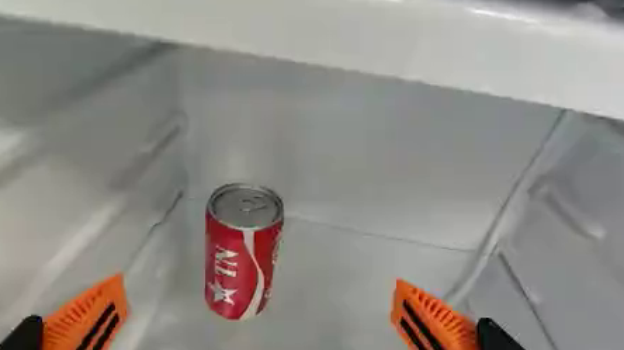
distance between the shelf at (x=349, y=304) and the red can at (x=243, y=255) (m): 0.278
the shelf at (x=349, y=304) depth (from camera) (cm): 46.5
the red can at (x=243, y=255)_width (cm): 5.4
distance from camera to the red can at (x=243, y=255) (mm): 241
